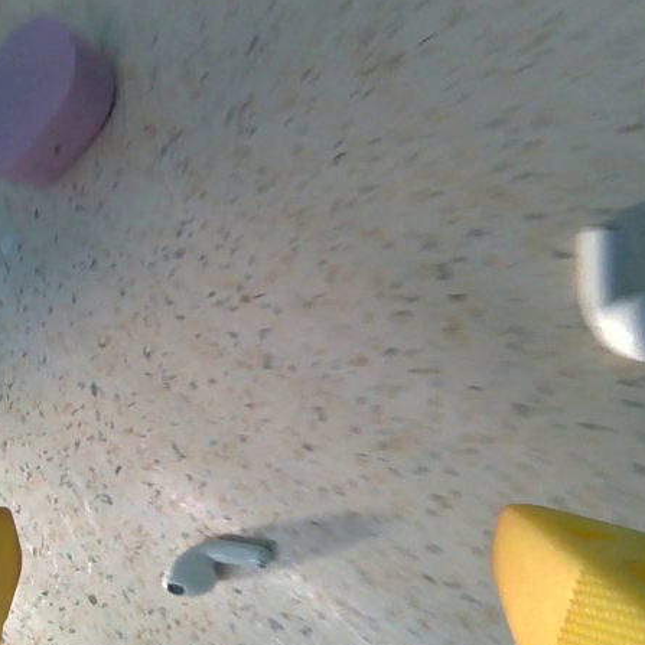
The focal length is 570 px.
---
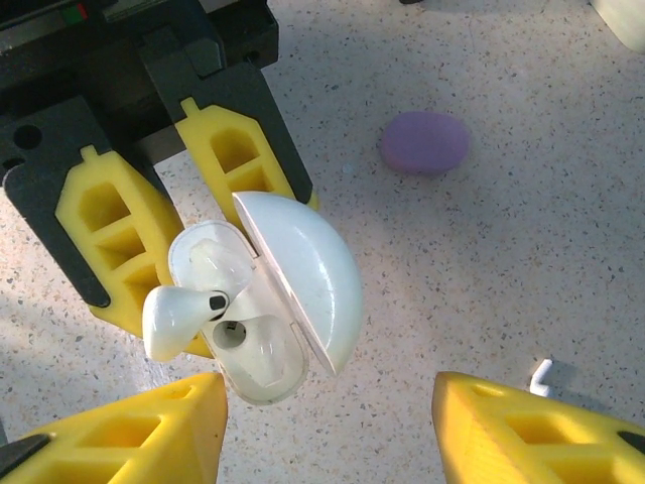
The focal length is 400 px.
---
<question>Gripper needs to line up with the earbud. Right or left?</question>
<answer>left</answer>
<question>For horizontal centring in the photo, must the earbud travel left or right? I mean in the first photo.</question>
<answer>left</answer>
